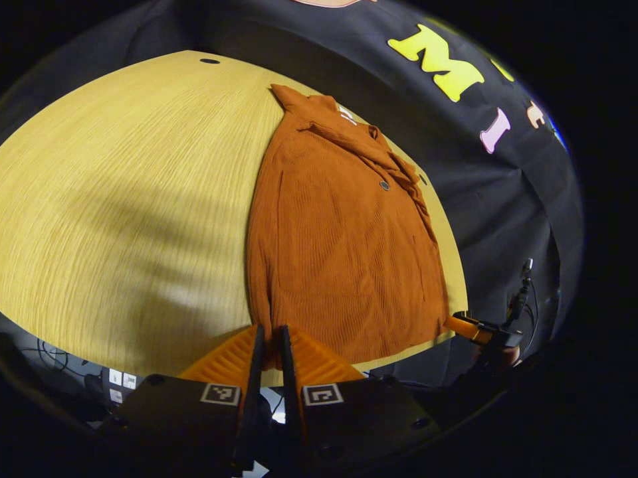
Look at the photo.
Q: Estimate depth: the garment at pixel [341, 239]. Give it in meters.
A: Roughly 0.222 m.
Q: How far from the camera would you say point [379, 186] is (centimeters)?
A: It's 36.1 cm away.
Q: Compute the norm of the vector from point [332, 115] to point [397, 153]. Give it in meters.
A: I get 0.421 m.
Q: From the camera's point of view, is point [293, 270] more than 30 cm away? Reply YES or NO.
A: NO.
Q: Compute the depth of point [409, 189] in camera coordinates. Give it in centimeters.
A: Roughly 47.1 cm from the viewpoint.
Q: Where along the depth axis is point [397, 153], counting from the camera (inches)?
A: Approximately 26.8 in.
